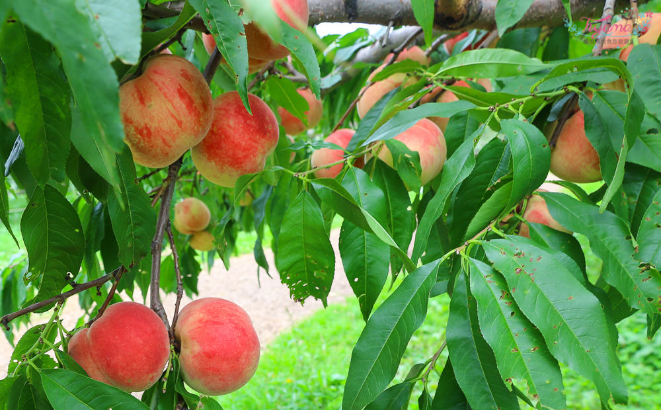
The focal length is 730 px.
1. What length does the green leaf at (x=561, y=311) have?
The longest side of the green leaf at (x=561, y=311) is approximately 129 mm.
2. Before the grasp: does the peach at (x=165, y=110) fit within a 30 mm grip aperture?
no
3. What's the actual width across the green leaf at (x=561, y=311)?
The green leaf at (x=561, y=311) measures 40 mm across.
